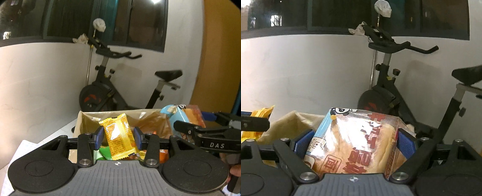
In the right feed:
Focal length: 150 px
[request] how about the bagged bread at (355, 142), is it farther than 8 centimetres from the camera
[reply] Yep
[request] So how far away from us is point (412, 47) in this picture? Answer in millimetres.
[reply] The depth is 1095 millimetres.
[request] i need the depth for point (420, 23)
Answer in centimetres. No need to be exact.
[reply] I'd estimate 119 centimetres.
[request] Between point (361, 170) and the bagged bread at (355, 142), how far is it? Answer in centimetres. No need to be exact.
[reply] Straight line: 2 centimetres.
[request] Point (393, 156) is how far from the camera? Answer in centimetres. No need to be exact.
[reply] Roughly 11 centimetres.
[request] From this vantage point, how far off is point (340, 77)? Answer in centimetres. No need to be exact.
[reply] Maybe 131 centimetres.
